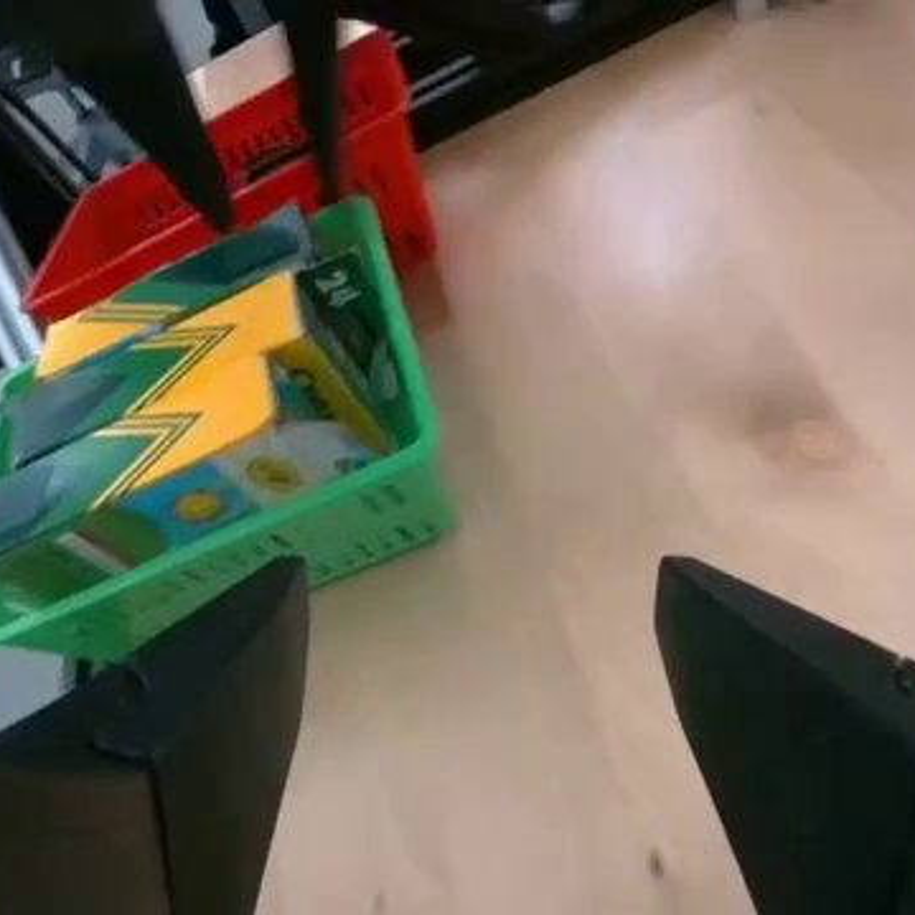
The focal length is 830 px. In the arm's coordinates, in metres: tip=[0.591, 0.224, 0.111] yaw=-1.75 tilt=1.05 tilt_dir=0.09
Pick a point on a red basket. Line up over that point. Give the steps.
Red basket: pixel (123, 214)
Where the gripper would land: (668, 797)
Error right in the picture ≈ -0.186 m
Error up in the picture ≈ 0.253 m
Picture right, in the arm's axes = (cos(yaw), sin(yaw)) = (cos(-1.75), sin(-1.75)) = (-0.178, -0.984)
Picture up, in the arm's axes = (-sin(yaw), cos(yaw)) = (0.984, -0.178)
Move = error right × picture right + error up × picture up = -0.186 × (-0.178, -0.984) + 0.253 × (0.984, -0.178) = (0.282, 0.138) m
Target = tip + move = (0.591, 0.224) + (0.282, 0.138) = (0.873, 0.362) m
Length of the move = √(0.282² + 0.138²) = 0.314 m
Lined up to begin with (within 0.02 m)? 0.314 ≥ 0.02, so no
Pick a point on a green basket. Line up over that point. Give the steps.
Green basket: pixel (382, 509)
Where the gripper would land: (668, 797)
Error right in the picture ≈ -0.060 m
Error up in the picture ≈ 0.075 m
Picture right, in the arm's axes = (cos(yaw), sin(yaw)) = (cos(-1.75), sin(-1.75)) = (-0.178, -0.984)
Picture up, in the arm's axes = (-sin(yaw), cos(yaw)) = (0.984, -0.178)
Move = error right × picture right + error up × picture up = -0.060 × (-0.178, -0.984) + 0.075 × (0.984, -0.178) = (0.084, 0.046) m
Target = tip + move = (0.591, 0.224) + (0.084, 0.046) = (0.675, 0.270) m
Length of the move = √(0.084² + 0.046²) = 0.096 m
Lined up to begin with (within 0.02 m)? 0.096 ≥ 0.02, so no
